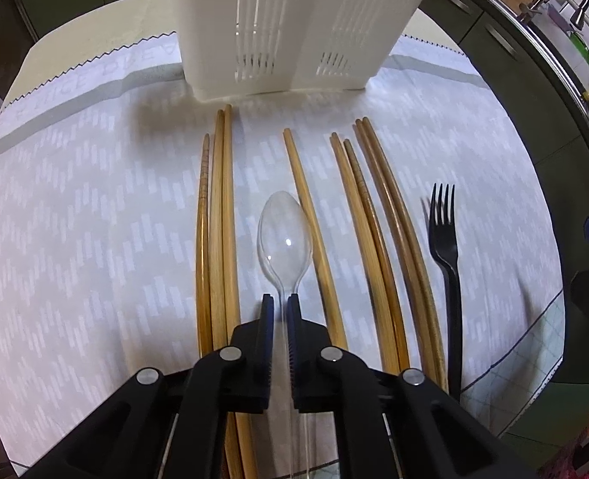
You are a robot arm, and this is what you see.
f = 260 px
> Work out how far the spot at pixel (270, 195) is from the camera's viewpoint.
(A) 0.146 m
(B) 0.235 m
A
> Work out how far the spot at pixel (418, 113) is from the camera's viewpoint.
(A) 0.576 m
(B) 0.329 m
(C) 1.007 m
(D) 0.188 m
D
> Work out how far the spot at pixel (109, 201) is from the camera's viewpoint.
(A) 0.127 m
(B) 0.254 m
A
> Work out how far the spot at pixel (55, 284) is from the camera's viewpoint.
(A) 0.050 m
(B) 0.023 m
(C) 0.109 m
C
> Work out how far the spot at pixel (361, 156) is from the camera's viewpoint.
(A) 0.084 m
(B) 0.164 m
B
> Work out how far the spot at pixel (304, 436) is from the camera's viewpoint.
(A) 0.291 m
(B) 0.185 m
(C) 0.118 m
C
